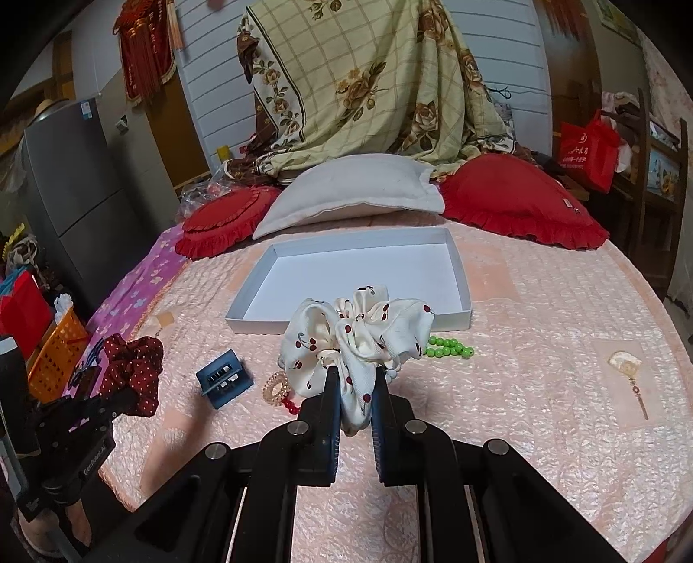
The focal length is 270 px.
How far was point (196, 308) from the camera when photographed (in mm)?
456

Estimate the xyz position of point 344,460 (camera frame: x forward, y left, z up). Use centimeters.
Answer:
(22.3, 0.4, -14.4)

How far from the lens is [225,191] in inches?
37.02

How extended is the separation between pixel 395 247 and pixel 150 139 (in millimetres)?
1688

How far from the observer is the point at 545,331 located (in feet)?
0.884

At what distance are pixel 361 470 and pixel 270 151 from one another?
1.146 meters

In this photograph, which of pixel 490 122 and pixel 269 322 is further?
pixel 490 122

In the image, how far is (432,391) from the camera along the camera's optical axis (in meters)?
0.258

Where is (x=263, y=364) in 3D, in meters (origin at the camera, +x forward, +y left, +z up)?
(0.329, 0.111, -0.074)

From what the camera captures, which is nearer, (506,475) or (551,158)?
(506,475)

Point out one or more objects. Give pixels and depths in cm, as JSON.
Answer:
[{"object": "cream cherry-print scrunchie", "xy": [355, 338], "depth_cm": 11.8}, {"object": "green beads", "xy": [451, 347], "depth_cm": 28.4}]

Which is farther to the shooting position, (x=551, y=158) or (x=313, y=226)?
(x=551, y=158)

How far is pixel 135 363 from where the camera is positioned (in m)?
0.201

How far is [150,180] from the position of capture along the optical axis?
1261 mm

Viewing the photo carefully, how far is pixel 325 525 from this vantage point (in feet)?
0.580

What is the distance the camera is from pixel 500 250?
402mm

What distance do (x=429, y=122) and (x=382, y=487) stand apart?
106.7cm

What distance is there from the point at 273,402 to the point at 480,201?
1.704ft
